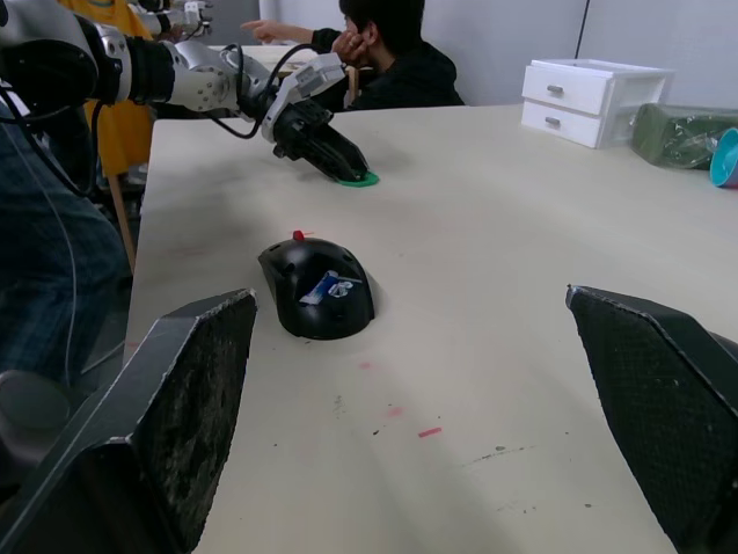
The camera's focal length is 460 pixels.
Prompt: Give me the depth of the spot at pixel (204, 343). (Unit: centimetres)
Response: 7.4 cm.

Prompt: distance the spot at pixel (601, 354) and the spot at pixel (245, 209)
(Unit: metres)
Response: 0.377 m.

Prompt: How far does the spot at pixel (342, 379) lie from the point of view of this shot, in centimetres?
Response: 23.8 cm.

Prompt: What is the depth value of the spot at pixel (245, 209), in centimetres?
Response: 42.2 cm.

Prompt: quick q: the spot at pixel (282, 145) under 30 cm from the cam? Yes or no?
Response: No.

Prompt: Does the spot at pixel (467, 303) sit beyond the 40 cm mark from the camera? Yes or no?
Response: No.

